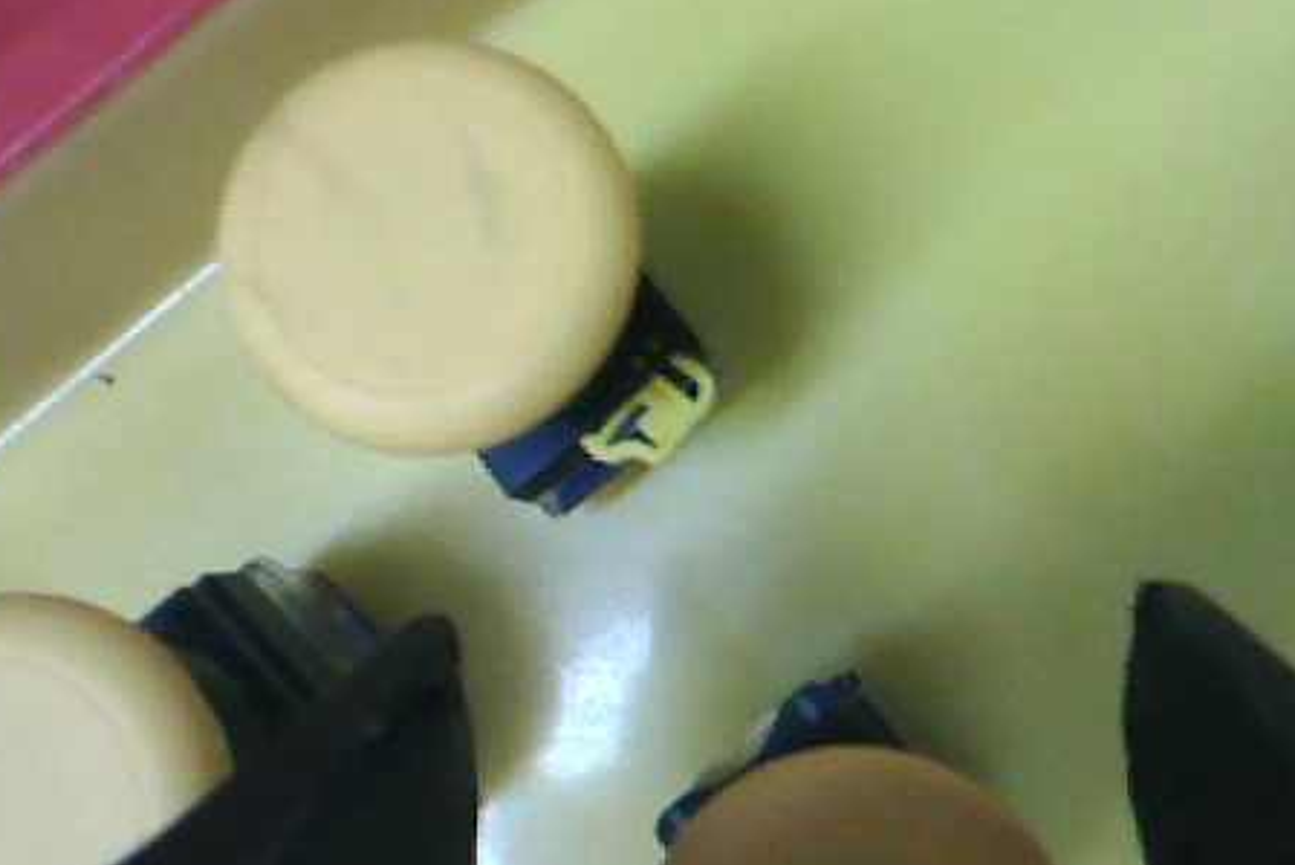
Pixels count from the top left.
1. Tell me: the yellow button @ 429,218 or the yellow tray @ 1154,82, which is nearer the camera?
yellow button
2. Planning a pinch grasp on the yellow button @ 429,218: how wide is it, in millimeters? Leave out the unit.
38
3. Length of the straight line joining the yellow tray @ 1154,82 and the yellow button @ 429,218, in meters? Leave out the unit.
0.116
